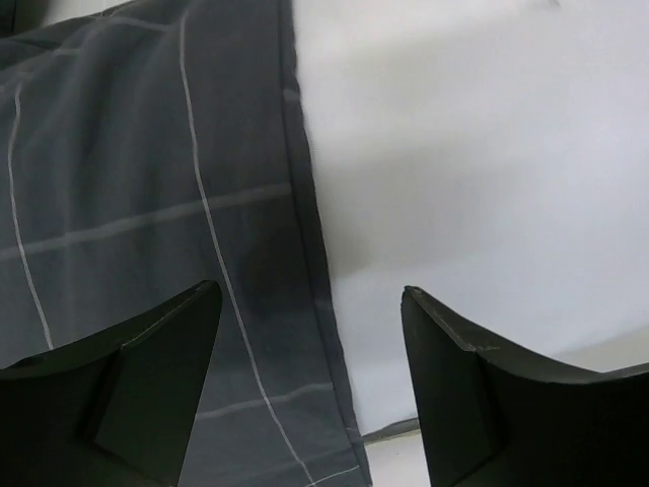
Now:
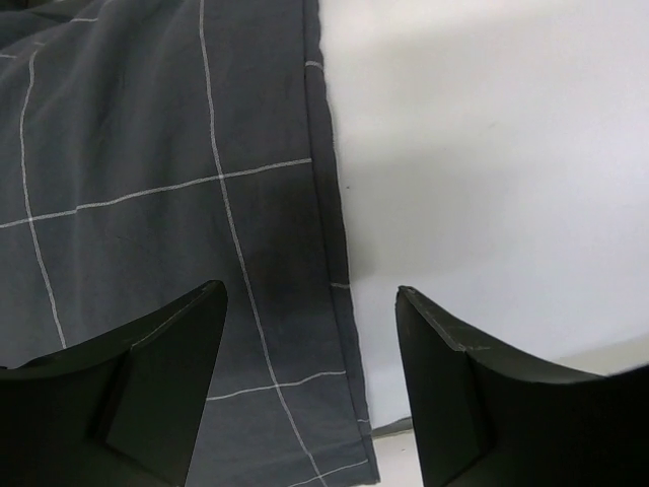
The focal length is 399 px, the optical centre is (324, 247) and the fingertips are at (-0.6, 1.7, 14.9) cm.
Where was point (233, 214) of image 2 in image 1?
[218, 237]
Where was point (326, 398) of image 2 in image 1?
[314, 410]
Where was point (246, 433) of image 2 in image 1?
[239, 446]
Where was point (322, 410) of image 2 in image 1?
[311, 421]
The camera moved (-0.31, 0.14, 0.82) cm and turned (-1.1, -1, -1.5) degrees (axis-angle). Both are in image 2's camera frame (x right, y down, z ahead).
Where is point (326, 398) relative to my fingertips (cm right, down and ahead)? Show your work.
In image 1: (314, 410)
Lens distortion: small
With the camera's turn undone = (314, 410) rotated by (1.1, 1, 1.5) degrees = (317, 401)
Shift in x = 317 − 326 = -9 px, too small to triangulate
Depth ≈ 18.5 cm
Right of the camera = (x − centre x) × depth ÷ focal length = (326 − 324) × 18.5 ÷ 399 = 0.1 cm
Down from the camera = (y − centre y) × depth ÷ focal length = (398 − 247) × 18.5 ÷ 399 = 7.0 cm
Offset = (right, down, depth) − fingertips = (0.1, 7.0, 18.5) − (-0.6, 1.7, 14.9) = (0.7, 5.3, 3.6) cm
Between the fingers? no
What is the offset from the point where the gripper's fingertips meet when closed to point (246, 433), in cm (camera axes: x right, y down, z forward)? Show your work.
In image 1: (239, 446)
Lens distortion: small
With the camera's turn undone = (239, 446) rotated by (1.1, 1, 1.5) degrees = (242, 434)
Shift in x = 242 − 246 = -4 px, too small to triangulate
Depth ≈ 19.2 cm
Right of the camera = (x − centre x) × depth ÷ focal length = (246 − 324) × 19.2 ÷ 399 = -3.8 cm
Down from the camera = (y − centre y) × depth ÷ focal length = (433 − 247) × 19.2 ÷ 399 = 9.0 cm
Offset = (right, down, depth) − fingertips = (-3.8, 9.0, 19.2) − (-0.6, 1.7, 14.9) = (-3.2, 7.3, 4.3) cm
Between the fingers? no
